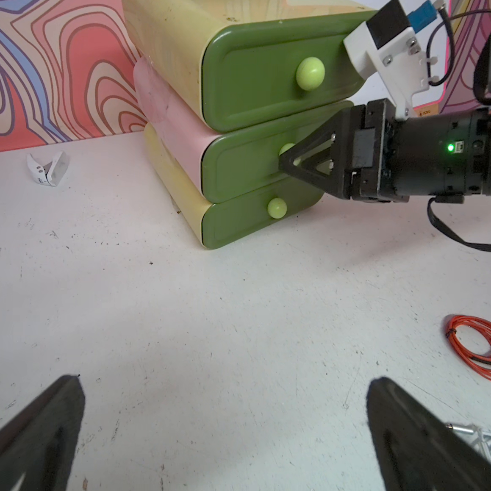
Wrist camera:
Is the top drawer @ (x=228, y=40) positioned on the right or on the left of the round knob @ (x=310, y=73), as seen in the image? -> left
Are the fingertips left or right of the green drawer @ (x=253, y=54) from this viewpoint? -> left
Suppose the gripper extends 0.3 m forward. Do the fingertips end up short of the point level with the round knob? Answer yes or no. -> no
